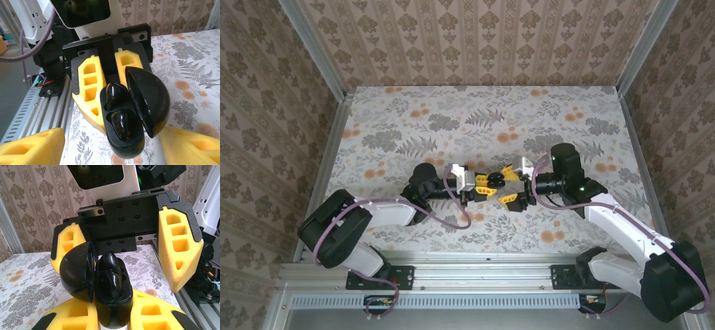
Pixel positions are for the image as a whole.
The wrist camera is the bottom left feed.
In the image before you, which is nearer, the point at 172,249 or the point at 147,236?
the point at 172,249

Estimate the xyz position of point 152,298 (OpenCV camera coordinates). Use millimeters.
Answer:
(23, 29, 76)

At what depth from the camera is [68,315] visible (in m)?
0.068

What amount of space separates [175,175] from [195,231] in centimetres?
15.2

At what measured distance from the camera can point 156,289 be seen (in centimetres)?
36.7

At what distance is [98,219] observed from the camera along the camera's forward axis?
15.5 cm

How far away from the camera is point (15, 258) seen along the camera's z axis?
2.158 feet

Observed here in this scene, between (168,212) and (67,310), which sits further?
(168,212)

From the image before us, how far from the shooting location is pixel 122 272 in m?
0.085

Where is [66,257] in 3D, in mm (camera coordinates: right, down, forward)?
(-25, 5, 74)

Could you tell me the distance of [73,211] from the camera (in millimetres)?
639

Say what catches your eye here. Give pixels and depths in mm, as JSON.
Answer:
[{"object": "charging case", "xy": [115, 306], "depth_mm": 61}]

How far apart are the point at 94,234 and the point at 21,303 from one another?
0.362 metres

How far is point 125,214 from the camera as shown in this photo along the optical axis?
5.42 inches

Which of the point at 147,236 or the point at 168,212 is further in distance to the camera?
the point at 147,236

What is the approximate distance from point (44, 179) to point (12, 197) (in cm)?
19.0

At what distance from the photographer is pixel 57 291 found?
40.5 cm

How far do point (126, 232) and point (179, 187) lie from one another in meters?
0.553
